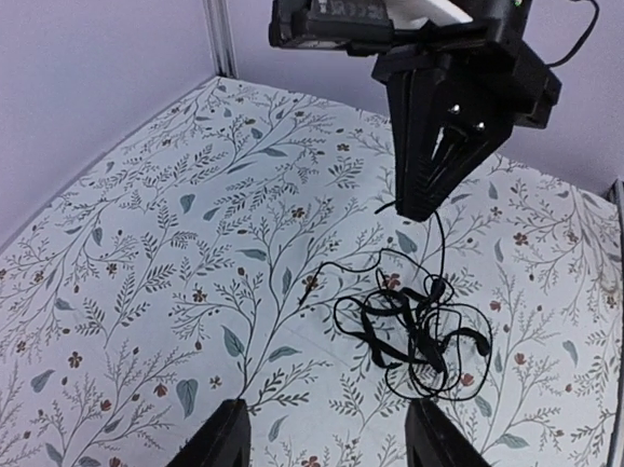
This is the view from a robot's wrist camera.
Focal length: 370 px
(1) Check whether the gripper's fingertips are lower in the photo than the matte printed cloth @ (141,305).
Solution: yes
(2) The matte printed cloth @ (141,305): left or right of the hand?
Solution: left
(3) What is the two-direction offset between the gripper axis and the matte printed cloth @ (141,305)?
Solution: 7.1 inches to the left, 4.6 inches down
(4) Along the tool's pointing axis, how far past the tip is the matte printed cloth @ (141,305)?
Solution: about 7.7 inches
